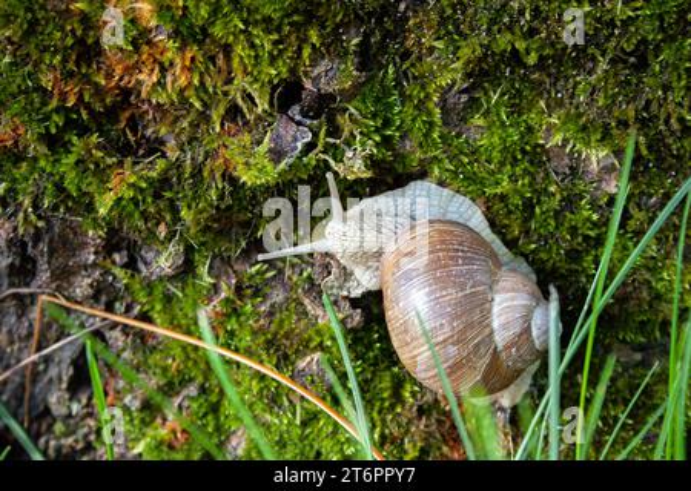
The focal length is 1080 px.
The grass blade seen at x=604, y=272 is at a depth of 21.1cm.
